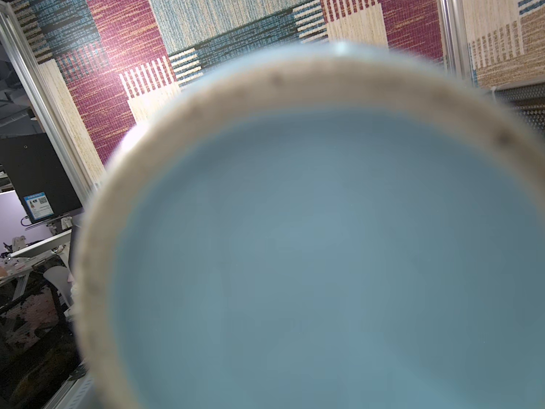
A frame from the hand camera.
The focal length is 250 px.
Q: How far apart, point to point, are the spot at (x=321, y=398) and the spot at (x=131, y=116)?
[a] 50.4 cm
[b] 75.1 cm
[c] 33.9 cm
A: [b]
Q: Is the spot at (x=321, y=398) out past 10 cm from the camera?
[a] Yes
[b] No
A: [b]
Q: Please tell me the depth of the spot at (x=212, y=25) as seen from the camera.
[a] 59.6 cm
[b] 6.0 cm
[c] 27.7 cm
[d] 12.9 cm
A: [a]
Q: Report the depth value at the spot at (x=131, y=116).
[a] 28.9 cm
[b] 64.8 cm
[c] 43.2 cm
A: [b]
